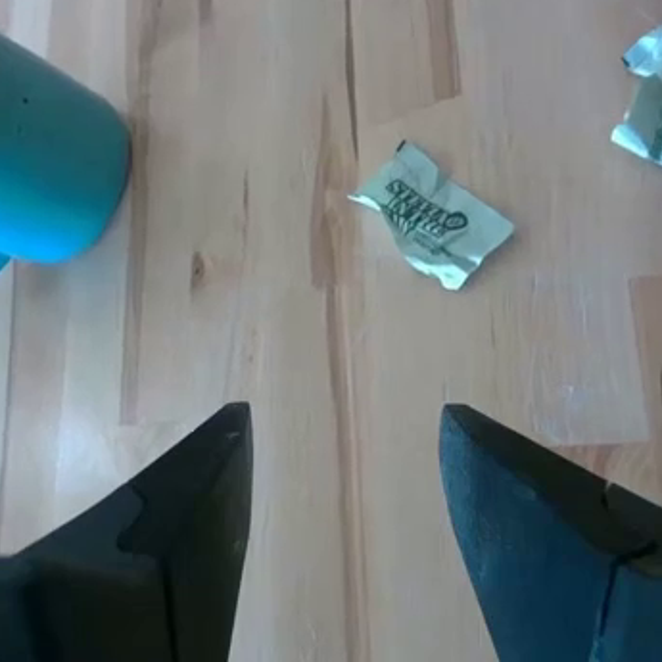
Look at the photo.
A hand reaching in from which edge of the photo is less likely to knock the crinkled packet near (x=449, y=229), right or left? Answer: left
Which vertical edge of the frame is not the closest one to the crinkled packet near (x=449, y=229), right or left? Answer: left
